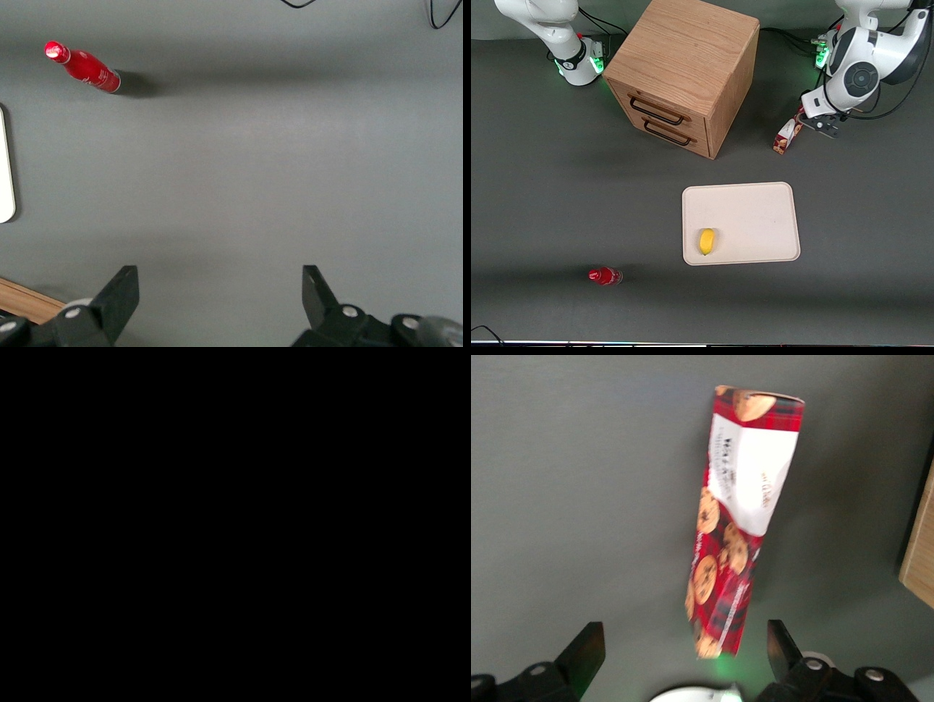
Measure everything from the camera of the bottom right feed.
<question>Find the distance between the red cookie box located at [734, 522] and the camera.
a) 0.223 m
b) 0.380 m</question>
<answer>a) 0.223 m</answer>
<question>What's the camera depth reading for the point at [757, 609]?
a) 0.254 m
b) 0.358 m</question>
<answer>b) 0.358 m</answer>
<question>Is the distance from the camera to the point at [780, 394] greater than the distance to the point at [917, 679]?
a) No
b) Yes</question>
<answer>a) No</answer>
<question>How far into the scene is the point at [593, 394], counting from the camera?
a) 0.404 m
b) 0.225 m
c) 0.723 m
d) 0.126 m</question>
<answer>b) 0.225 m</answer>
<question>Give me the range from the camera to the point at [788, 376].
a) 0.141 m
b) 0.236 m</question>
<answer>b) 0.236 m</answer>
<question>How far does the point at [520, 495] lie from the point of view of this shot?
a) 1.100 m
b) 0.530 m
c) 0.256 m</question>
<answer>c) 0.256 m</answer>
